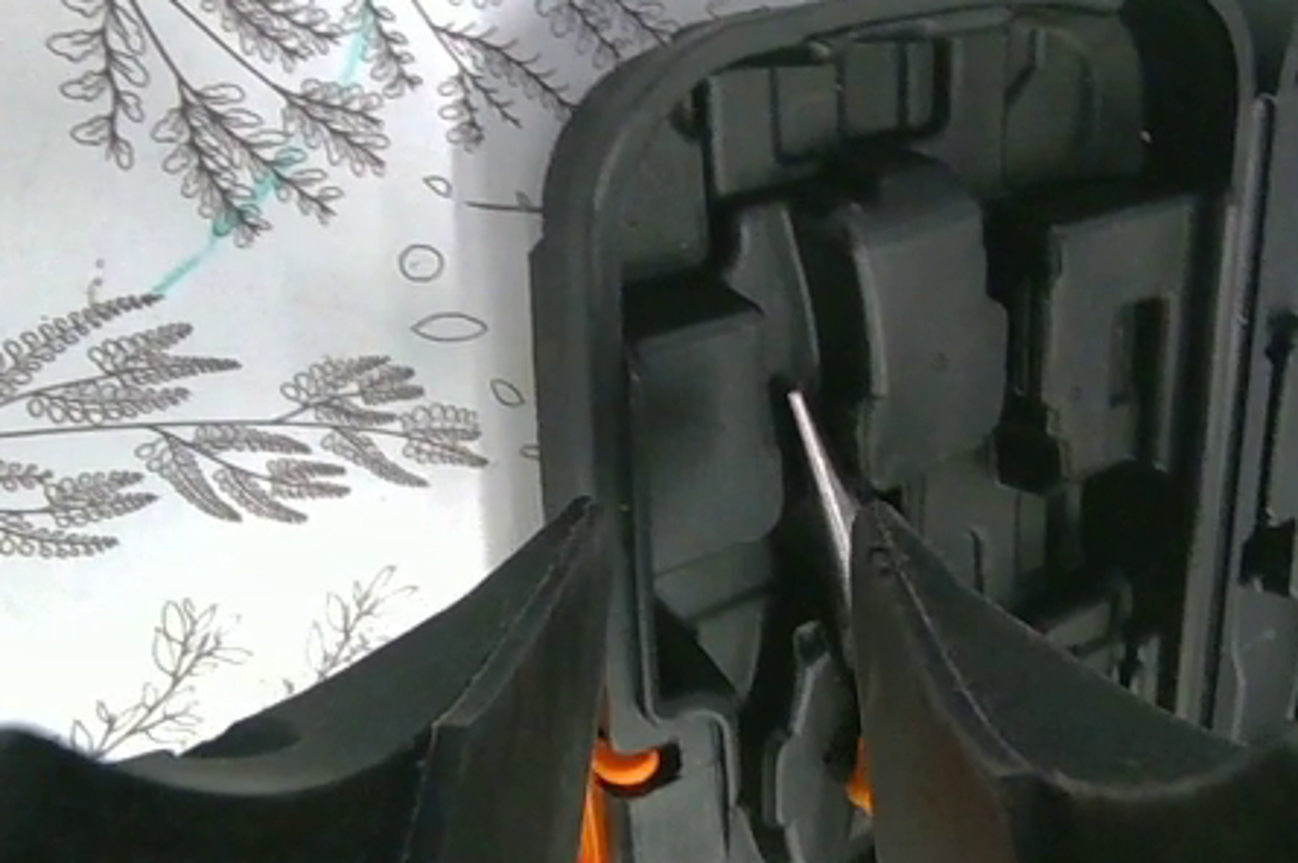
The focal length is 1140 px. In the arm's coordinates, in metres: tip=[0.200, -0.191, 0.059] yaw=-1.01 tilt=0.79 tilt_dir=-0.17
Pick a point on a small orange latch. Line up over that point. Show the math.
Small orange latch: at (613, 771)
Spot straight below the gripper: (655, 474)
Error right in the image: about -0.008 m
Error up in the image: about -0.050 m
Image right, in the arm's axes = (cos(yaw), sin(yaw)) = (cos(-1.01), sin(-1.01)) = (0.532, -0.847)
Image up, in the arm's axes = (-sin(yaw), cos(yaw)) = (0.847, 0.532)
Move = error right * image right + error up * image up = -0.008 * (0.532, -0.847) + (-0.050) * (0.847, 0.532) = (-0.047, -0.020) m
Goal = tip + move = (0.200, -0.191) + (-0.047, -0.020) = (0.153, -0.211) m
Length of the move = sqrt((-0.047)^2 + (-0.020)^2) = 0.051 m
Already lined up (within 0.02 m)? 0.051 >= 0.02, so no
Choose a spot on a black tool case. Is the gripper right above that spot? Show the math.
Black tool case: at (1150, 269)
Spot straight below the gripper: (655, 474)
Error right in the image: about 0.114 m
Error up in the image: about 0.016 m
Image right, in the arm's axes = (cos(yaw), sin(yaw)) = (cos(-1.01), sin(-1.01)) = (0.532, -0.847)
Image up, in the arm's axes = (-sin(yaw), cos(yaw)) = (0.847, 0.532)
Move = error right * image right + error up * image up = 0.114 * (0.532, -0.847) + 0.016 * (0.847, 0.532) = (0.074, -0.088) m
Goal = tip + move = (0.200, -0.191) + (0.074, -0.088) = (0.274, -0.279) m
Length of the move = sqrt(0.074^2 + (-0.088)^2) = 0.115 m
Lined up (within 0.02 m)? 0.115 >= 0.02, so no
